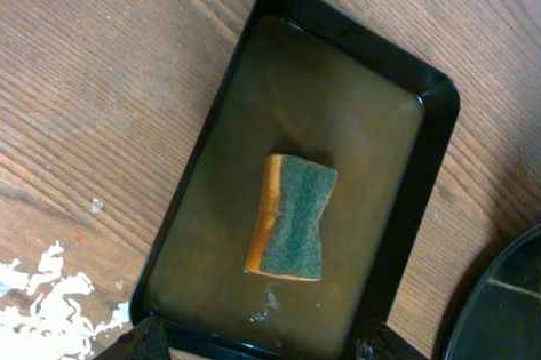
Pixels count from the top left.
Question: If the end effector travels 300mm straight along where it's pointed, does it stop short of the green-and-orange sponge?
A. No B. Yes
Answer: A

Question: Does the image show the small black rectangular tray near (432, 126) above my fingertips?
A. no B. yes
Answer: B

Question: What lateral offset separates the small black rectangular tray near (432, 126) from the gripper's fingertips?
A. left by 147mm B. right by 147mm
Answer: B

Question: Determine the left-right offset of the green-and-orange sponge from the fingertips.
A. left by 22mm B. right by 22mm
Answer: B

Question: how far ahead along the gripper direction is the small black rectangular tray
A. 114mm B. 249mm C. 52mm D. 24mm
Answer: B

